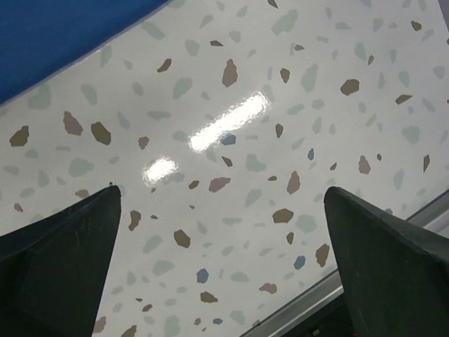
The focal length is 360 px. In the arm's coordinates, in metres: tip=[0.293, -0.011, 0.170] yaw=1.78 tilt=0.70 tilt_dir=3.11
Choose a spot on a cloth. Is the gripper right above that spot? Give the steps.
Cloth: pixel (24, 2)
Going straight down, the gripper lands at: (187, 136)
Offset right in the picture ≈ -0.114 m
Offset up in the picture ≈ 0.101 m
Picture right, in the arm's axes = (cos(yaw), sin(yaw)) = (cos(1.78), sin(1.78)) = (-0.208, 0.978)
Picture up, in the arm's axes = (-sin(yaw), cos(yaw)) = (-0.978, -0.208)
Move = offset right × picture right + offset up × picture up = -0.114 × (-0.208, 0.978) + 0.101 × (-0.978, -0.208) = (-0.075, -0.133) m
Target = tip + move = (0.293, -0.011) + (-0.075, -0.133) = (0.218, -0.144) m
Distance to move = √((-0.075)² + (-0.133)²) = 0.153 m
Lined up (within 0.02 m)? 0.153 ≥ 0.02, so no
